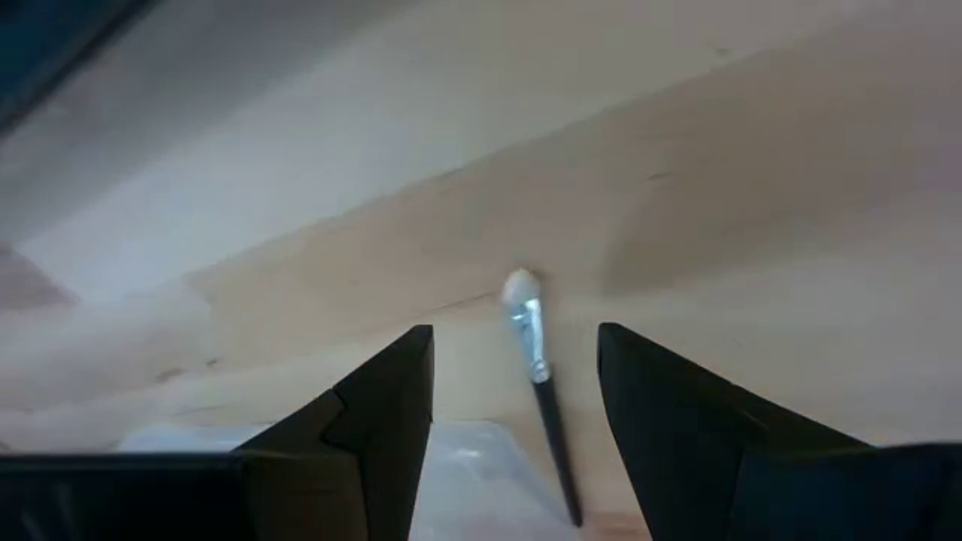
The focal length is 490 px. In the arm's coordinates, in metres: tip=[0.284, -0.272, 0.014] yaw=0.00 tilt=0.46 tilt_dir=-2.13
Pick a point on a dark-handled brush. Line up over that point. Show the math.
Dark-handled brush: at (540, 386)
Where the gripper would land: (539, 297)
Error right in the image ≈ 0.003 m
Error up in the image ≈ -0.038 m
Image right, in the arm's axes = (cos(yaw), sin(yaw)) = (cos(0.00), sin(0.00)) = (1.000, 0.000)
Image up, in the arm's axes = (-sin(yaw), cos(yaw)) = (0.000, 1.000)
Move = error right * image right + error up * image up = 0.003 * (1.000, 0.000) + (-0.038) * (0.000, 1.000) = (0.003, -0.038) m
Target = tip + move = (0.284, -0.272) + (0.003, -0.038) = (0.287, -0.310) m
Distance to move = sqrt(0.003^2 + (-0.038)^2) = 0.038 m
Lined up before moving (within 0.02 m)? 0.038 >= 0.02, so no
